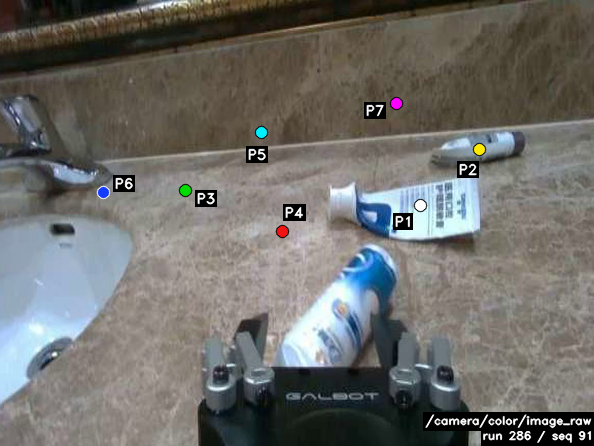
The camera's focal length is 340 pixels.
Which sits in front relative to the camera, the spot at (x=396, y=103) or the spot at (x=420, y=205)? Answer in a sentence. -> When the spot at (x=396, y=103) and the spot at (x=420, y=205) are compared by distance to the camera, the closer is the spot at (x=420, y=205).
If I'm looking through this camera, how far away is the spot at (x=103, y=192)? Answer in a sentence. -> In camera coordinates, the spot at (x=103, y=192) has a depth of 52 cm.
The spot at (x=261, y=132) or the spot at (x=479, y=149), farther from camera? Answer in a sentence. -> Out of the spot at (x=261, y=132) and the spot at (x=479, y=149), the one further from the camera is the spot at (x=261, y=132).
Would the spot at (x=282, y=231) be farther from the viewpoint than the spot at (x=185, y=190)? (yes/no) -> no
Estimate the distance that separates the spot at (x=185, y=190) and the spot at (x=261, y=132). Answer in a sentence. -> Taking depth into account, the spot at (x=185, y=190) and the spot at (x=261, y=132) are 14 cm apart.
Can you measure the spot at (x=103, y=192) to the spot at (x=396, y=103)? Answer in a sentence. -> Measured point to point, the spot at (x=103, y=192) and the spot at (x=396, y=103) are 45 cm apart.
